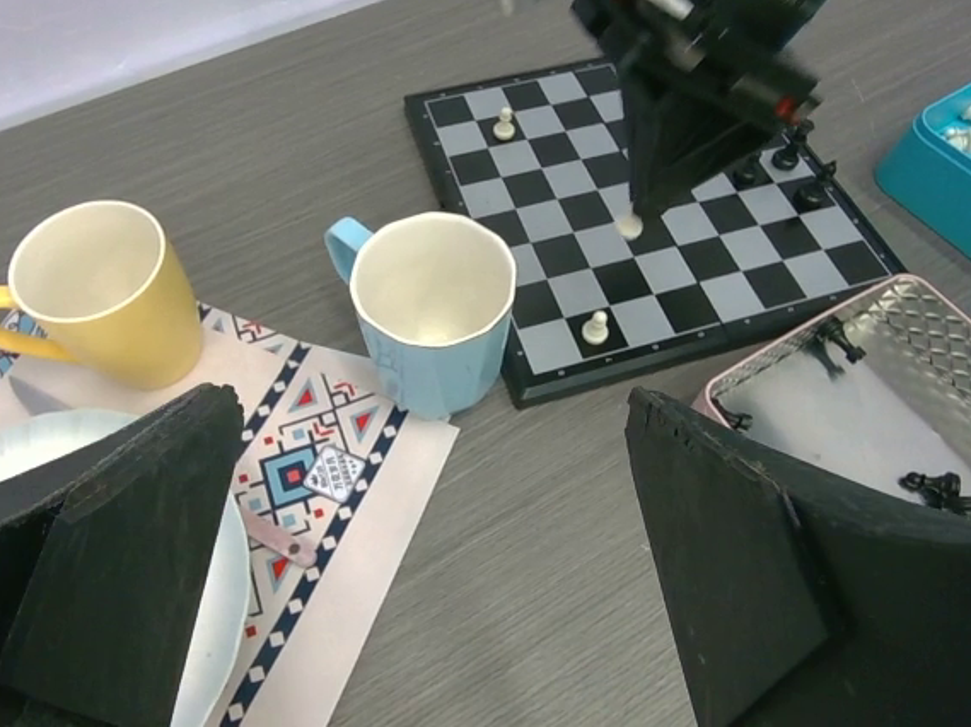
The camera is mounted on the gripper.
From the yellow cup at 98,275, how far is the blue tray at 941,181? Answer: About 22.2 inches, straight-line.
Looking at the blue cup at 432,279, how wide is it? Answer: The blue cup at 432,279: about 3.2 inches.
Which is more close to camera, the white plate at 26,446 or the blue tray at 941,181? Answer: The white plate is nearer.
